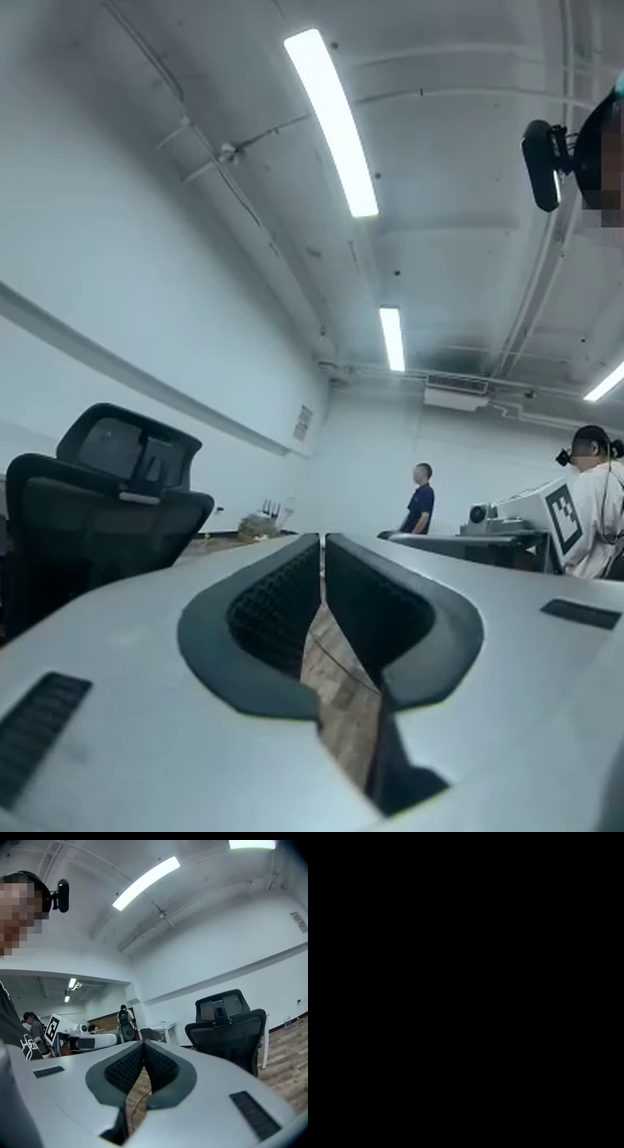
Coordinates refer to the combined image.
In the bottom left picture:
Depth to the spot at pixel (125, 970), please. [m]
2.464 meters
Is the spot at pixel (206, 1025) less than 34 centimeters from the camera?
no
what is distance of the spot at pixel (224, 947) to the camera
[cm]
145.3 centimeters
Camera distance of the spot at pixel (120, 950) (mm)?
2456 millimeters
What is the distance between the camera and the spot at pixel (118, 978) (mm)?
2200 millimeters
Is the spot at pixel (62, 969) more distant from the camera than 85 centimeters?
yes
